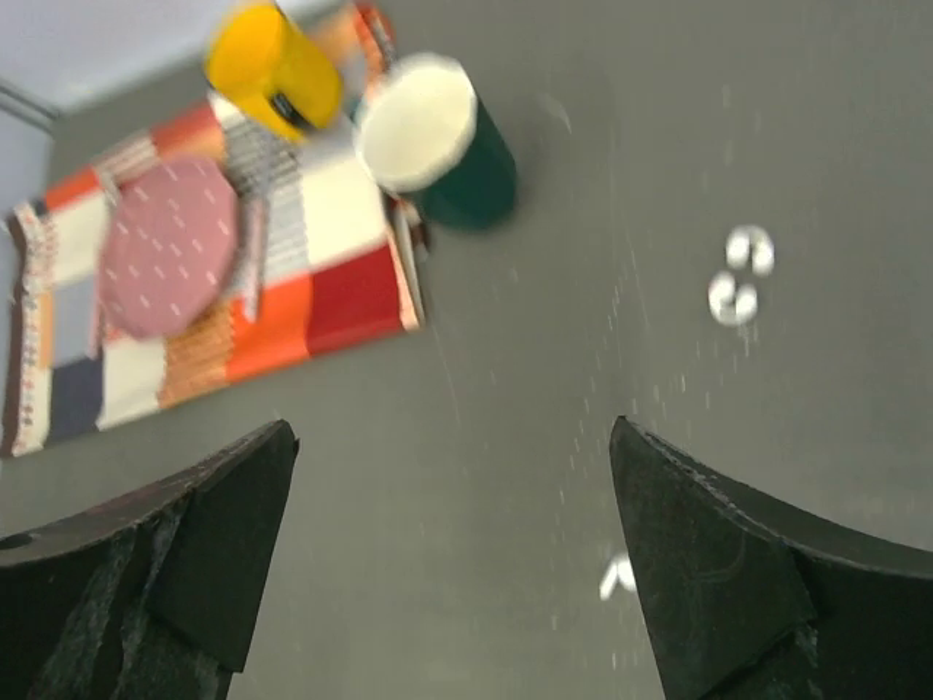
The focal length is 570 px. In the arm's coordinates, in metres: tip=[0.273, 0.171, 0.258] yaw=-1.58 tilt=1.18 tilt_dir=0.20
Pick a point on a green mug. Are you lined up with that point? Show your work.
Green mug: pixel (432, 146)
Spot straight below the gripper: (623, 476)
Gap right in the image ≈ -0.089 m
Gap up in the image ≈ 0.204 m
Image right, in the arm's axes = (cos(yaw), sin(yaw)) = (cos(-1.58), sin(-1.58)) = (-0.009, -1.000)
Image up, in the arm's axes = (-sin(yaw), cos(yaw)) = (1.000, -0.009)
Move = gap right × image right + gap up × image up = -0.089 × (-0.009, -1.000) + 0.204 × (1.000, -0.009) = (0.205, 0.087) m
Target = tip + move = (0.273, 0.171) + (0.205, 0.087) = (0.478, 0.258) m
Length of the move = √(0.205² + 0.087²) = 0.223 m
Lined up (within 0.02 m)? 0.223 ≥ 0.02, so no
